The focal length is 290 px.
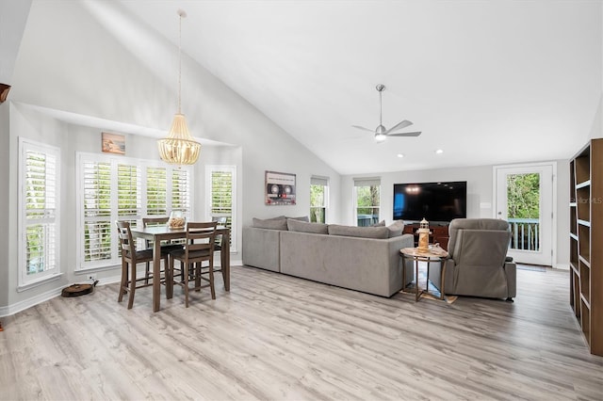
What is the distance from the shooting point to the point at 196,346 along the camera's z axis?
96.9 inches

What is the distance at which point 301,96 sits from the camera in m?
5.15

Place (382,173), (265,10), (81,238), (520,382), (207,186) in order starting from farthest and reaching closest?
(382,173) → (207,186) → (81,238) → (265,10) → (520,382)

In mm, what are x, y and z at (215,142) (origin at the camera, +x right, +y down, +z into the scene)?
(-1608, -1081, 5336)

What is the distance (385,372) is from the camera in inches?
82.7

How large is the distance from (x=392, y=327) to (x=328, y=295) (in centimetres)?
113

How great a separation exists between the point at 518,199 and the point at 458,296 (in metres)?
3.44

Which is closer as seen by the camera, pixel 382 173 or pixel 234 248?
pixel 234 248

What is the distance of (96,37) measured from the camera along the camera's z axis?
3.85 meters

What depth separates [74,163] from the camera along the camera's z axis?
408 centimetres

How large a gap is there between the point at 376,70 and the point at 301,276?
330cm

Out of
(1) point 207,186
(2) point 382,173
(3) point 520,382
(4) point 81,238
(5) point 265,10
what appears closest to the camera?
(3) point 520,382

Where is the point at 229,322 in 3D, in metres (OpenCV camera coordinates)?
(-0.75, 1.26, 2.96)

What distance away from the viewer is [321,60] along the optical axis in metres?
4.14

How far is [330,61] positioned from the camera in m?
4.12

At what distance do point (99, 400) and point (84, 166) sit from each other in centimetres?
350

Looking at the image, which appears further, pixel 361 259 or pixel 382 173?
pixel 382 173

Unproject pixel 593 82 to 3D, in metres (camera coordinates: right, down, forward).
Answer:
(3.57, -1.45, 3.50)

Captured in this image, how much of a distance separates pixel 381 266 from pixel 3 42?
408cm

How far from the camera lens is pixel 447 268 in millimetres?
3758

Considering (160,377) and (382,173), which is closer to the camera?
(160,377)

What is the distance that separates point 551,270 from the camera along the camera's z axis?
5188 millimetres

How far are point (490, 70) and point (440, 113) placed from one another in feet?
3.53
